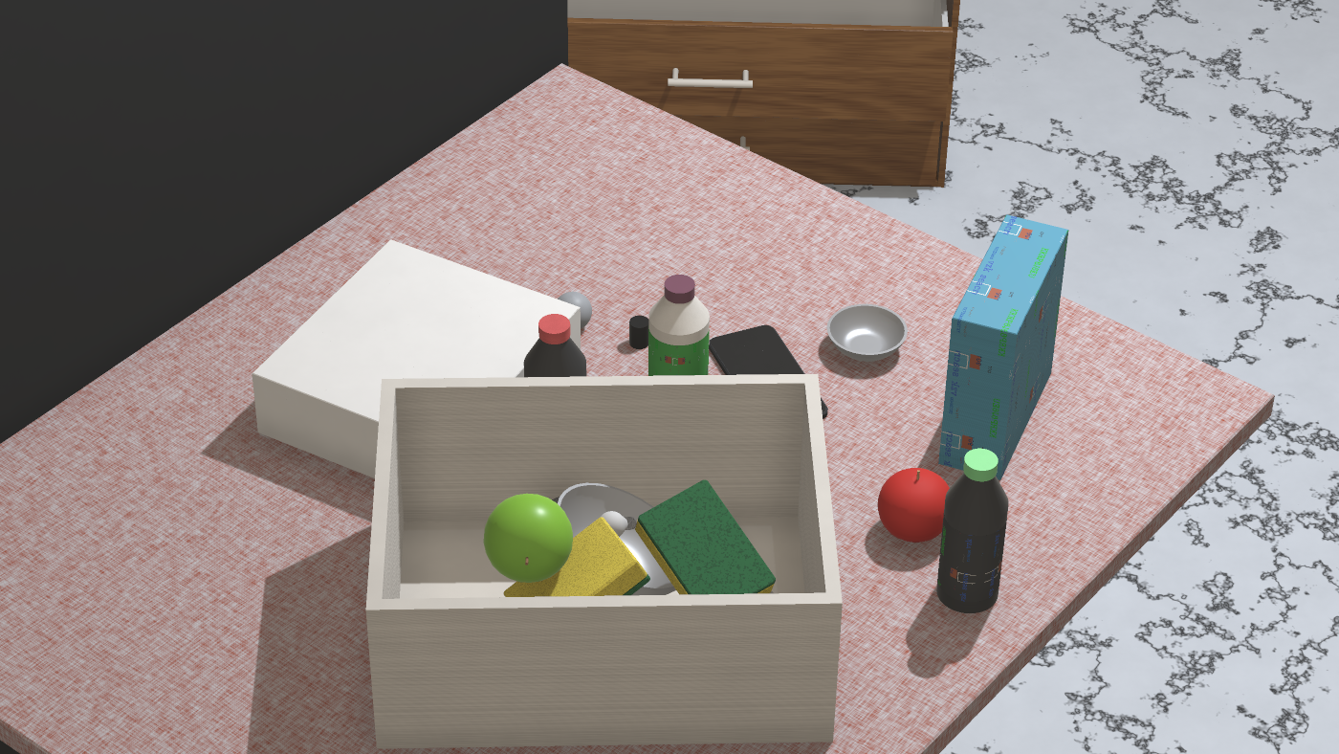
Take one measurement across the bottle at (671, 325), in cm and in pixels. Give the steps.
Physical size: about 5.9 cm
Edge pixels: (648, 325), (709, 325)
Apparent size = 709 - 648 = 61 px
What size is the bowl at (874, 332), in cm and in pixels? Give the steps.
Physical size: about 8.0 cm
Edge pixels: (828, 332), (907, 332)
Apparent size = 907 - 828 = 79 px
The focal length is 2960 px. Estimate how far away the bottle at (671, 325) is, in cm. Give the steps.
Distance from the camera = focal length * physical size / apparent size = 2960 * 5.9 / 61 = 286.3 cm
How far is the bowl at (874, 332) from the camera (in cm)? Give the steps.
Distance from the camera = focal length * physical size / apparent size = 2960 * 8.0 / 79 = 299.7 cm
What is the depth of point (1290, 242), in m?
4.301
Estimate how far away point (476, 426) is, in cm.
272.9
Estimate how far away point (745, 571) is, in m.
2.617
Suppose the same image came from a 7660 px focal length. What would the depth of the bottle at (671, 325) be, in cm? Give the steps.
Distance from the camera = focal length * physical size / apparent size = 7660 * 5.9 / 61 = 740.9 cm
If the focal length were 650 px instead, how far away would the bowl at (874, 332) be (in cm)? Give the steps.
Distance from the camera = focal length * physical size / apparent size = 650 * 8.0 / 79 = 65.8 cm
